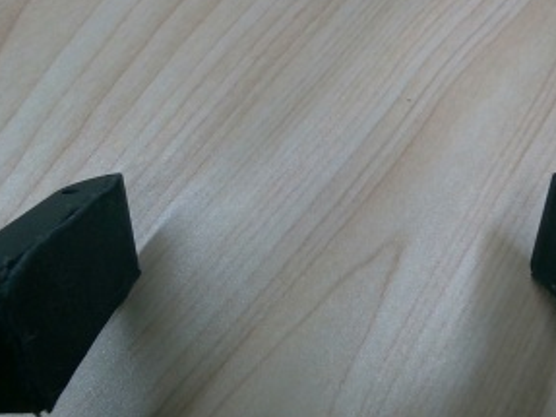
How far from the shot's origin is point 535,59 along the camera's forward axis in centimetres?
11.4

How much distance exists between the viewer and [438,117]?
0.357ft

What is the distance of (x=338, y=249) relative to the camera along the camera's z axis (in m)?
0.097

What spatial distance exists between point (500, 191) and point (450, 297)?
31 mm

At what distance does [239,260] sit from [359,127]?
0.046 meters

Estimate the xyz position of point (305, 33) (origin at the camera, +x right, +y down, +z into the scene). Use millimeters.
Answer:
(8, -51, 121)

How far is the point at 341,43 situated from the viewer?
119mm

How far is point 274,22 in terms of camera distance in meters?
0.123

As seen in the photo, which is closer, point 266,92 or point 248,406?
point 248,406

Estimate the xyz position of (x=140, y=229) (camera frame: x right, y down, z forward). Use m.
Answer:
(-0.032, 0.005, 0.102)

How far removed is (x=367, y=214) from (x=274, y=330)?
3.5cm

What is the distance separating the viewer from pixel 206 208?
10.3 centimetres

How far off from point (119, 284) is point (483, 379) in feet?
0.250

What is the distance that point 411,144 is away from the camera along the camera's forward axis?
0.106m

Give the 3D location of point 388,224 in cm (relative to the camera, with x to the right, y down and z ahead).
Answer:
(2.6, 0.4, 9.9)

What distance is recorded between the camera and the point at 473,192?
10.1 cm

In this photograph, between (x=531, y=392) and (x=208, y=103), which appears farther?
(x=208, y=103)

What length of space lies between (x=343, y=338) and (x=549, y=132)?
0.251ft

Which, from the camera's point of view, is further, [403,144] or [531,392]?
[403,144]

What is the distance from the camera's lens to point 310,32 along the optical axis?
4.78 inches

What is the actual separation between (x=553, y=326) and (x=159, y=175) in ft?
0.321
